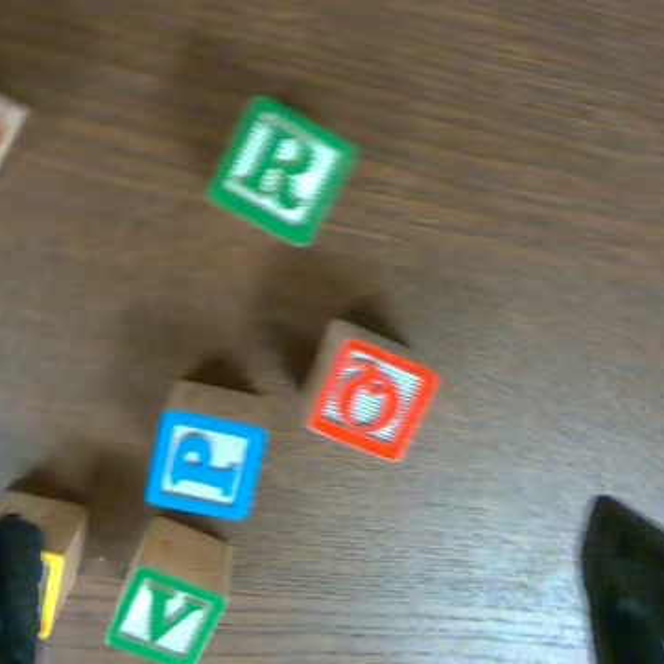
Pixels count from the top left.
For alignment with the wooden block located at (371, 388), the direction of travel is right.
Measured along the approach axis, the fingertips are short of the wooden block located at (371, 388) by 7.9 centimeters.
